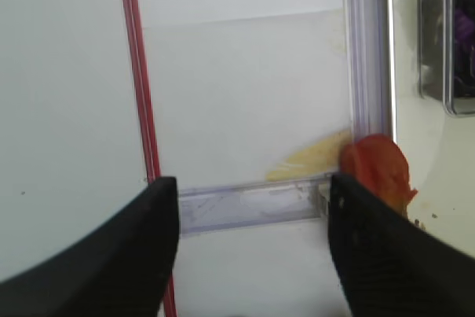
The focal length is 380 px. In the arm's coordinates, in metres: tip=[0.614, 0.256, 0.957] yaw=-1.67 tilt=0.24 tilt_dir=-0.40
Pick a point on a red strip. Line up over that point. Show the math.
Red strip: pixel (144, 93)
Going straight down, the gripper lands at: (234, 117)
Gap right in the picture ≈ -0.068 m
Gap up in the picture ≈ 0.018 m
Picture right, in the arm's axes = (cos(yaw), sin(yaw)) = (cos(-1.67), sin(-1.67)) = (-0.099, -0.995)
Picture up, in the arm's axes = (-sin(yaw), cos(yaw)) = (0.995, -0.099)
Move = gap right · picture right + gap up · picture up = -0.068 · (-0.099, -0.995) + 0.018 · (0.995, -0.099) = (0.025, 0.066) m
Target = tip + move = (0.614, 0.256) + (0.025, 0.066) = (0.639, 0.322) m
Distance to move = √(0.025² + 0.066²) = 0.071 m
Lined up before the move (within 0.02 m)? 0.071 ≥ 0.02, so no
